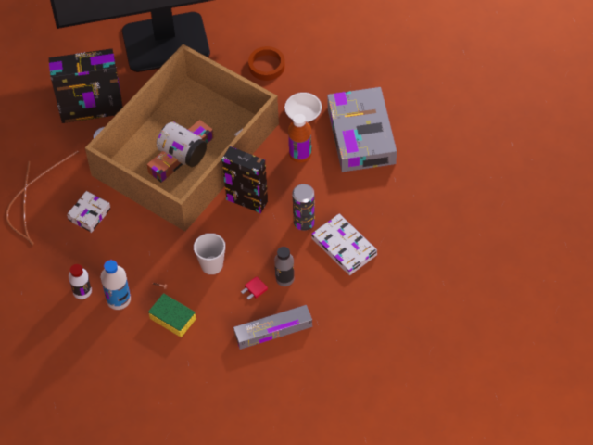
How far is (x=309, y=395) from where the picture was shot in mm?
3518

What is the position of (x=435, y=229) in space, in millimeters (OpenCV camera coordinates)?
(342, 17, 3760)

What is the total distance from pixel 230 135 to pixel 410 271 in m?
0.607

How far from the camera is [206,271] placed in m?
3.690

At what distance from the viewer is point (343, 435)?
3.461 meters

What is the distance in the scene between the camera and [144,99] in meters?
3.886

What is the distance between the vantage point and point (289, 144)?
384.0cm

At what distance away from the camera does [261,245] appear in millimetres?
3744

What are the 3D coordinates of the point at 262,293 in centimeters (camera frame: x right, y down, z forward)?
(-8.1, 17.1, 366.5)

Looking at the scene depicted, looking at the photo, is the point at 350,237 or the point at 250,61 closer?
the point at 350,237

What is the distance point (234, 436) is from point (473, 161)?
95.9 cm

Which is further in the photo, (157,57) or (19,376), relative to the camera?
(157,57)

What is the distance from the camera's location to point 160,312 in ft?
11.832

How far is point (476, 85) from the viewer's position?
400.1 centimetres

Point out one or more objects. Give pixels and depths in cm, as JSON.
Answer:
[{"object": "box", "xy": [344, 244], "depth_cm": 371.3}, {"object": "cup", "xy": [210, 252], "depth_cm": 371.4}]

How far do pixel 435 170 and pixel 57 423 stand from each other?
1.138 meters

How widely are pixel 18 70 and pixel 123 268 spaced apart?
698 millimetres
